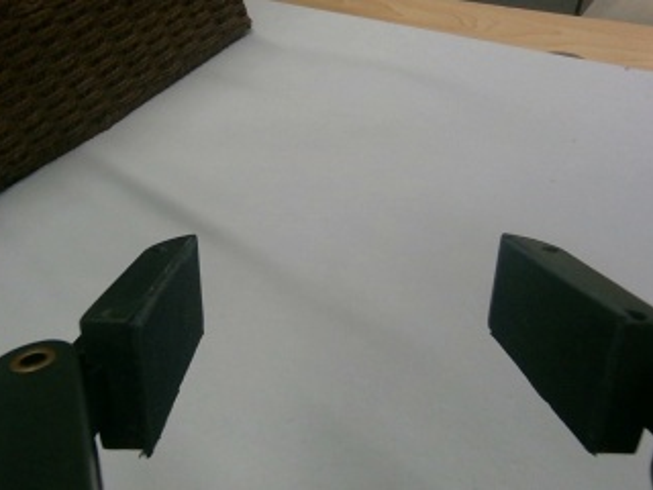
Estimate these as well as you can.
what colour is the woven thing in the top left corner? It's dark brown.
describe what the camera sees Two dark gripper jaws are open over a mostly bare white surface, with part of a brown woven object at the top left and a wood-toned edge along the top.
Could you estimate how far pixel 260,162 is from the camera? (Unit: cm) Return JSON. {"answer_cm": 32.1}
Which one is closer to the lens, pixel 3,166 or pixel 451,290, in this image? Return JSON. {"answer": "pixel 451,290"}
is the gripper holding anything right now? No, there's nothing between the jaws.
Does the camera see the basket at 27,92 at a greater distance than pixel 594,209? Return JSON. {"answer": true}
